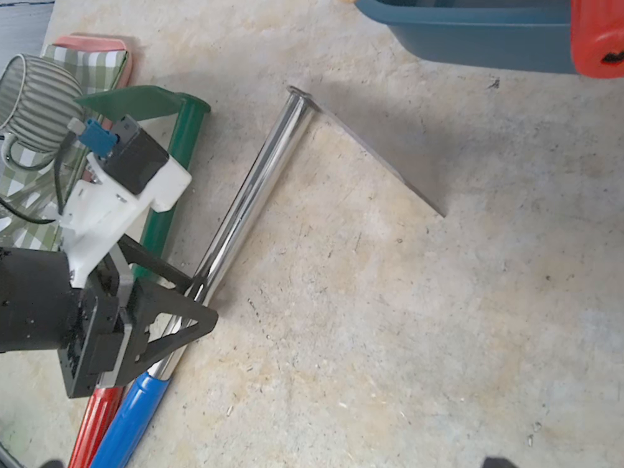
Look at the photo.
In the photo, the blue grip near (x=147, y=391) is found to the left of the gripper.
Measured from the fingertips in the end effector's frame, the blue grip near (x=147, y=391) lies 10.4 cm to the left, 16.5 cm down and 17.6 cm forward.
